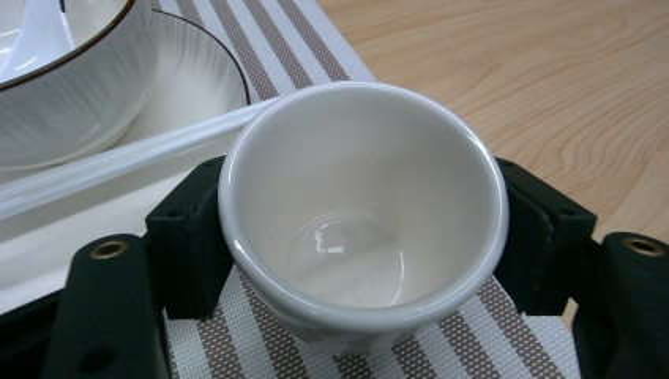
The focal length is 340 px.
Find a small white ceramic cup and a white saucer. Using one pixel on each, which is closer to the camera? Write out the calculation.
Small white ceramic cup: pixel (363, 193), depth ~ 12.8 cm
White saucer: pixel (201, 90), depth ~ 19.4 cm
Compare the depths: 12.8 < 19.4
Closer to the camera: small white ceramic cup
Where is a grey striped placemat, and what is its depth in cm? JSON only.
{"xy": [294, 52], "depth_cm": 22.9}
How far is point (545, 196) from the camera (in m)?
0.080
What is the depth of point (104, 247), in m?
0.072
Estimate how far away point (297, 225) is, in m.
0.131
